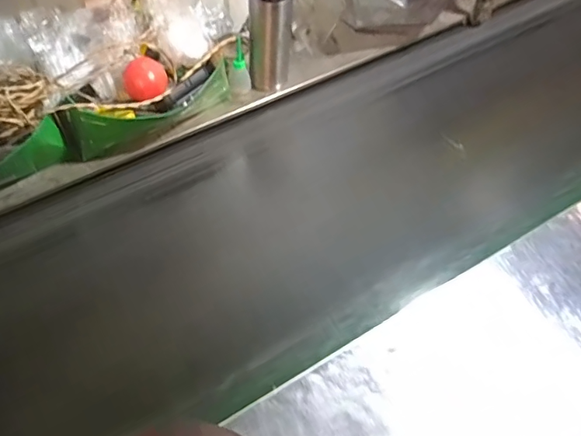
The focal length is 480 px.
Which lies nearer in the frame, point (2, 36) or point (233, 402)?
point (233, 402)

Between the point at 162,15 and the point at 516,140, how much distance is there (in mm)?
841

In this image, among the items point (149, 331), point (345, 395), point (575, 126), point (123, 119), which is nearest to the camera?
point (345, 395)

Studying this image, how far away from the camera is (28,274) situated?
1.964 ft

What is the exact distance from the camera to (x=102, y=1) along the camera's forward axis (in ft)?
2.701

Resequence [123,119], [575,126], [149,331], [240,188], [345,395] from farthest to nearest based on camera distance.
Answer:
[575,126] > [240,188] > [123,119] > [149,331] > [345,395]

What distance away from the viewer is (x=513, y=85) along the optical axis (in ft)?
3.978

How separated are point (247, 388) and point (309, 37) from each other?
73.7 centimetres

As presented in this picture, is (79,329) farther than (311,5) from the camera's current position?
No

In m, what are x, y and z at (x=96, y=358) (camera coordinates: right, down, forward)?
(-0.269, 0.194, 0.624)

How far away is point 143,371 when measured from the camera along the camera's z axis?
2.126 feet

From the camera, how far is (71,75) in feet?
2.536

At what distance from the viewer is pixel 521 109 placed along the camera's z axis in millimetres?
1199

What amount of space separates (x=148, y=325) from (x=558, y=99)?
1.053 metres

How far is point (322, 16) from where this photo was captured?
1.021 metres

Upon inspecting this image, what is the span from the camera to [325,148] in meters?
1.065

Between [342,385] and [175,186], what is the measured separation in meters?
0.456

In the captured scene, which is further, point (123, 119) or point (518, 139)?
point (518, 139)

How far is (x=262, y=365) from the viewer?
0.671m

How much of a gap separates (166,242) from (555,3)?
3.647 feet

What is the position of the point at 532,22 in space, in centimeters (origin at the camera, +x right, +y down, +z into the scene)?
(57.0, -46.9, 124.3)

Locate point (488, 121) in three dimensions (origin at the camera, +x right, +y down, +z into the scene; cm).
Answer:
(45.6, -22.7, 120.1)

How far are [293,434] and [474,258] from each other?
16.05 inches
